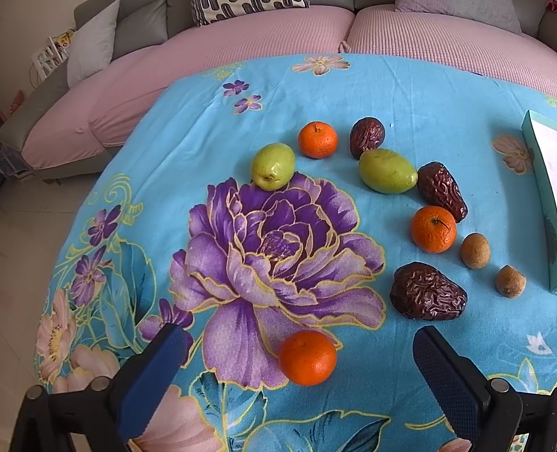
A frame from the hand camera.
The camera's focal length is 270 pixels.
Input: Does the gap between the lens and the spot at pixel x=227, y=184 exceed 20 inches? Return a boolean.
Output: false
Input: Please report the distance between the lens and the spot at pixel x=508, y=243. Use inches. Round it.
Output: It's roughly 7 inches from the lens.
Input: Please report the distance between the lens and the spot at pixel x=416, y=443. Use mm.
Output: I'd estimate 112 millimetres.
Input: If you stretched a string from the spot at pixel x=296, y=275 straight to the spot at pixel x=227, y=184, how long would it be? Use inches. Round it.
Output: 5 inches
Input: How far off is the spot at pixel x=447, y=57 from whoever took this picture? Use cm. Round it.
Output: About 37 centimetres.
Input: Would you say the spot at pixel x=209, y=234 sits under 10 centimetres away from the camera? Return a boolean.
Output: false
